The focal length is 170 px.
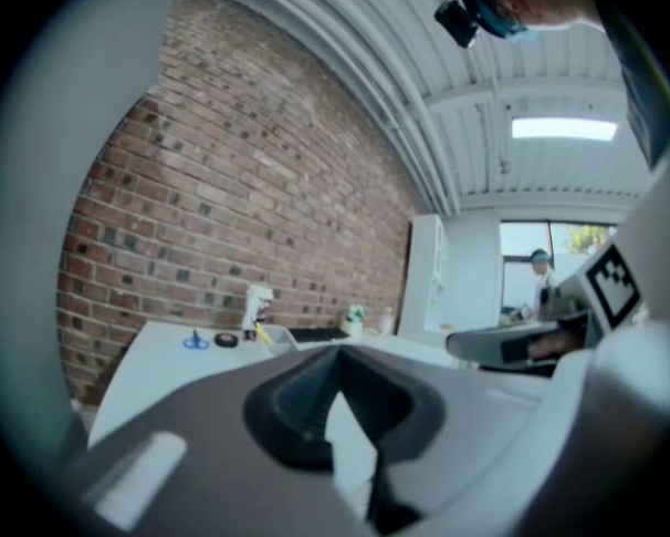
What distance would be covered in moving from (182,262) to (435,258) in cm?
176.1

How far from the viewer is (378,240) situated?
1252 millimetres

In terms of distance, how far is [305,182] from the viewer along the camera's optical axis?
749mm

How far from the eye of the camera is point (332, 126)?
835mm

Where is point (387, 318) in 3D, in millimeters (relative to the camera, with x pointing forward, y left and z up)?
(954, -314, -300)

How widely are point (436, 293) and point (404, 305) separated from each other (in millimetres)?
382

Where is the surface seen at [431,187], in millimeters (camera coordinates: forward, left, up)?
(1991, -1353, 1125)

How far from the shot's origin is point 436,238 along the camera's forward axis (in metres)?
1.467

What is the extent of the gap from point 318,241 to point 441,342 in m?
1.316

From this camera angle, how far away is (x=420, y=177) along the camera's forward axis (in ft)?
6.313

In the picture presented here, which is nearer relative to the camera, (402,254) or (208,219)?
(208,219)

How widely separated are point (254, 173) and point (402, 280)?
156.8 cm

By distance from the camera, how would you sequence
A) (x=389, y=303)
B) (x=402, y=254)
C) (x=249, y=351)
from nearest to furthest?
(x=249, y=351) < (x=389, y=303) < (x=402, y=254)

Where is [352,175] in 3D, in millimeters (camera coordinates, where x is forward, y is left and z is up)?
(990, -111, 604)

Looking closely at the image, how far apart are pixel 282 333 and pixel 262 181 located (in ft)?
1.913

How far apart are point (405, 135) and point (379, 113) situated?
14.43 inches

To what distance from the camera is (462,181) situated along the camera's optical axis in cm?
201.2

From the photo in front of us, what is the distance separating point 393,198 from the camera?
4.662ft

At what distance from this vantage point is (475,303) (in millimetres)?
1964

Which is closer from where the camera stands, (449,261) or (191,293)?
(191,293)

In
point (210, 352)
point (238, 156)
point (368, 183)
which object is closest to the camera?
point (210, 352)

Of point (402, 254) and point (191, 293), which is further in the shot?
point (402, 254)

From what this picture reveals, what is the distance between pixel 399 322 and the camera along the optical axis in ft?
5.467
